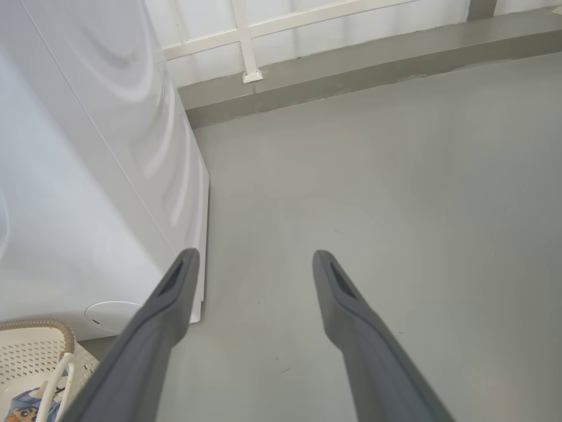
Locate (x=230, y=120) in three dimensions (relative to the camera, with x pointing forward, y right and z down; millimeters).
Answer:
(994, -174, -314)

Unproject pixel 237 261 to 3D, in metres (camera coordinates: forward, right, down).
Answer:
(0.555, -0.083, 0.099)

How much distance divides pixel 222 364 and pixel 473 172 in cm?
61.2

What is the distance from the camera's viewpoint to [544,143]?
2.183ft

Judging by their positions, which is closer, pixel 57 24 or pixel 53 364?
pixel 57 24

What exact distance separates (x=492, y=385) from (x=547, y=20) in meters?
1.203

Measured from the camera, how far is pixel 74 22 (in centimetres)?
24.2

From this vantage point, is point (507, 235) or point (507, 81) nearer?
point (507, 235)

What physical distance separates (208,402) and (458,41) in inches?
47.71

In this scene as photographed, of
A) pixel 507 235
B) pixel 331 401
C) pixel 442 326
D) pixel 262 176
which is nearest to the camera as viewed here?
pixel 331 401

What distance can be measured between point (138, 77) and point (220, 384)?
0.450 m

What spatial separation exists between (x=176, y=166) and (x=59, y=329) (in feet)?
0.969

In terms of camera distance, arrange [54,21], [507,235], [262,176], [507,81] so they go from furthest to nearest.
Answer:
[507,81] → [262,176] → [507,235] → [54,21]

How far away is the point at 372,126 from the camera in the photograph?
820 millimetres

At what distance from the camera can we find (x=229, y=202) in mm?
685

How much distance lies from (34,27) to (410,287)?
545mm

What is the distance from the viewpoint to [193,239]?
500 mm

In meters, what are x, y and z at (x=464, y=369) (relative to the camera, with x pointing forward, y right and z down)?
(0.385, 0.231, 0.200)

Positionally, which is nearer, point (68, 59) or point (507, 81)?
point (68, 59)

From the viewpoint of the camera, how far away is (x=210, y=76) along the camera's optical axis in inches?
41.84

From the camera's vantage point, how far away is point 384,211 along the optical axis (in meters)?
0.594

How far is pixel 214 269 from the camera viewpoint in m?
0.549

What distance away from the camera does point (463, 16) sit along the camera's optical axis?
3.603 feet
